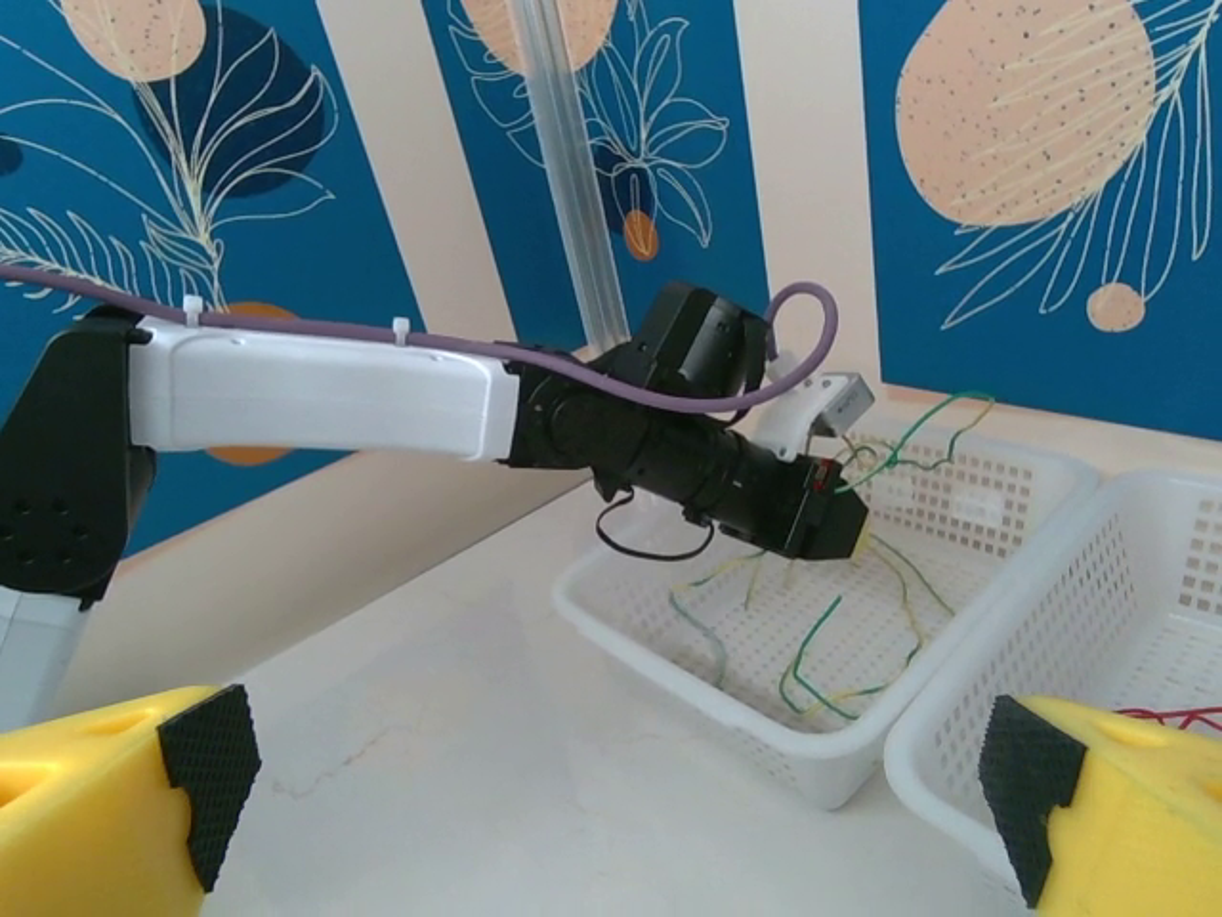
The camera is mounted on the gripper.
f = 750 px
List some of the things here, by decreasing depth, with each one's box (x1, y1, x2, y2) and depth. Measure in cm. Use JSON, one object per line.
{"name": "white plastic basket", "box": [554, 434, 1098, 810], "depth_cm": 62.9}
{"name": "white plastic basket", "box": [886, 472, 1222, 913], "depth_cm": 51.4}

